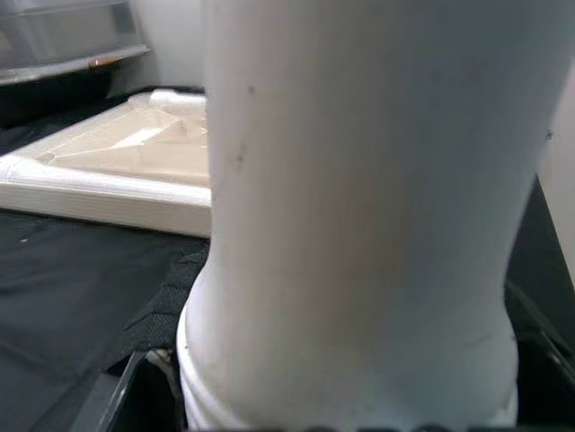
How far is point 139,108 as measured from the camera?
58.6cm

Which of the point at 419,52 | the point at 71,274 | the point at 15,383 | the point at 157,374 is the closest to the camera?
the point at 419,52

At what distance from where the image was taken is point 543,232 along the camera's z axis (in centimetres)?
28.3

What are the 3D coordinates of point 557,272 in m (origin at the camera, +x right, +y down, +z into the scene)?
(0.182, 0.038, 0.247)

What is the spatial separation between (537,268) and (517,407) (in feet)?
0.75

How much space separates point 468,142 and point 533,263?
26.1 centimetres

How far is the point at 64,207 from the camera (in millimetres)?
351

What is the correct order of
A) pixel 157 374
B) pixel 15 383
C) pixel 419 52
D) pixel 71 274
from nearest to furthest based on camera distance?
pixel 419 52 < pixel 157 374 < pixel 15 383 < pixel 71 274

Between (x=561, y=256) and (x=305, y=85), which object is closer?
(x=305, y=85)

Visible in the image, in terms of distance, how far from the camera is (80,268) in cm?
29.7

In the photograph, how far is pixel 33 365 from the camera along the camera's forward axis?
225 mm

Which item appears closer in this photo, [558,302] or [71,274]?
[558,302]

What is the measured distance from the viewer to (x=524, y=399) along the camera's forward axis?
65 mm

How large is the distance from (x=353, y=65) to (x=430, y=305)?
0.04 meters

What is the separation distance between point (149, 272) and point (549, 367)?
272 millimetres

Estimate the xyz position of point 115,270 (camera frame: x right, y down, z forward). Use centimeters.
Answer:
(-14.0, 4.3, 29.0)

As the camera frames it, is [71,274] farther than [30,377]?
Yes

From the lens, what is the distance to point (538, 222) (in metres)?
0.29

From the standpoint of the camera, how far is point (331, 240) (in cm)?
5.1

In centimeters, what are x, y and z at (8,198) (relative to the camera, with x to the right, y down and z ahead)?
(-29.1, -1.9, 37.2)

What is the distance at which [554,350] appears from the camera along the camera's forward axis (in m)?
0.06

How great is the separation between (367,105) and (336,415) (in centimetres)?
4.6

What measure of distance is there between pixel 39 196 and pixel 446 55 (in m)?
0.41
